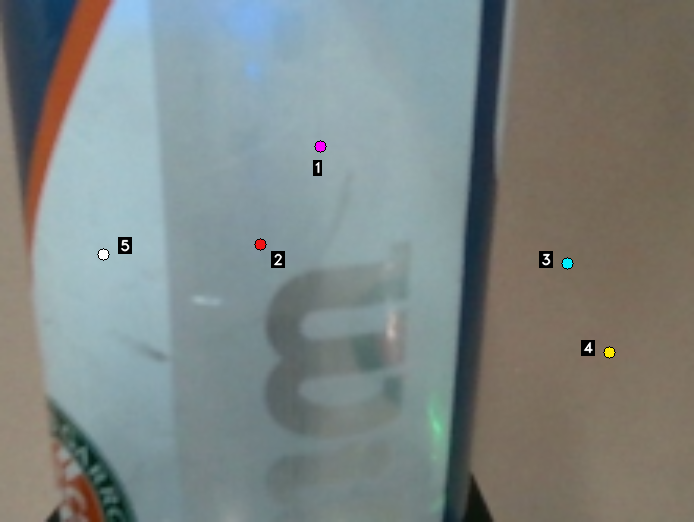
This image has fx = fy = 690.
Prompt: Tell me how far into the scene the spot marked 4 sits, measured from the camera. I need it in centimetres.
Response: about 22.9 centimetres

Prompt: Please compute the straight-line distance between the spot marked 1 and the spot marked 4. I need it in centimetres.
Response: about 17.8 centimetres

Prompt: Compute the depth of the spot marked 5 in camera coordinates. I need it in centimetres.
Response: about 8.3 centimetres

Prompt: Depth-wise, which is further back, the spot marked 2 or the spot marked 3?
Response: the spot marked 3

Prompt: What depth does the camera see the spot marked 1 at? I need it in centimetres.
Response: about 8.1 centimetres

